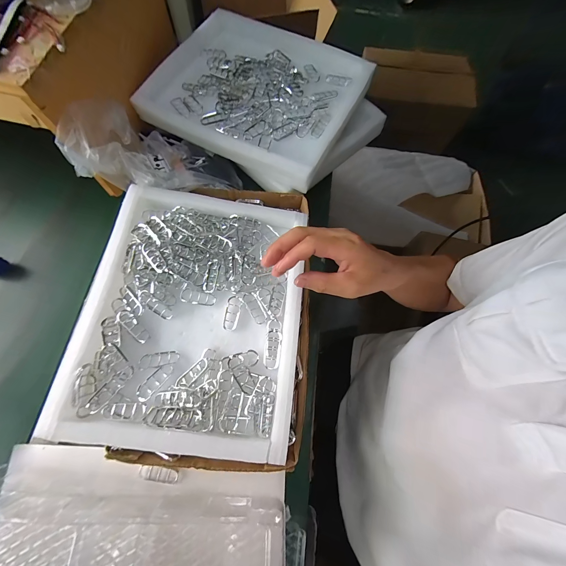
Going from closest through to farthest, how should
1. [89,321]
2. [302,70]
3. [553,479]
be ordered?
[553,479], [89,321], [302,70]

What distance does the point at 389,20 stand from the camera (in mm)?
1768

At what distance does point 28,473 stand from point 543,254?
662 millimetres

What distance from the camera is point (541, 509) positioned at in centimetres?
20.9

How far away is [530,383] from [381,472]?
22.7 cm

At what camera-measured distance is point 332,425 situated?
2.204 feet

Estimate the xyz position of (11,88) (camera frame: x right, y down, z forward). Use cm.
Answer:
(-31.0, -22.2, 29.8)

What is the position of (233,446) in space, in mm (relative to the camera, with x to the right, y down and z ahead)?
(-58, 190, 304)

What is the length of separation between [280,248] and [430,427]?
0.278 metres

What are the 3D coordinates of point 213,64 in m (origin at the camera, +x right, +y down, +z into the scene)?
(-0.136, -0.430, 0.513)

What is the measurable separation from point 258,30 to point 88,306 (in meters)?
0.594

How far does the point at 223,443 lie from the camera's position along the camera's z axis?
0.996 ft

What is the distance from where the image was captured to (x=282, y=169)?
425mm

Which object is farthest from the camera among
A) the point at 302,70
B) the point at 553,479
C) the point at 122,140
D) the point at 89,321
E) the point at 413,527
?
the point at 302,70

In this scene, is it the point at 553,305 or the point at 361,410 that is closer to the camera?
the point at 553,305

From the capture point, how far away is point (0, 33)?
303mm

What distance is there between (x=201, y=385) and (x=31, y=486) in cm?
25.1

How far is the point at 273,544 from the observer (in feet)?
0.916

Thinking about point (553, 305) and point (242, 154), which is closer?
point (553, 305)

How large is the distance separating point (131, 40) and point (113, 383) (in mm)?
625

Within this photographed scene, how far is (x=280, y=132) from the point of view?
1.491 feet

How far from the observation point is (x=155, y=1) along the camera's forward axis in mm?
503

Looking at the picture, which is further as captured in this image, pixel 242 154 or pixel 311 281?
pixel 242 154
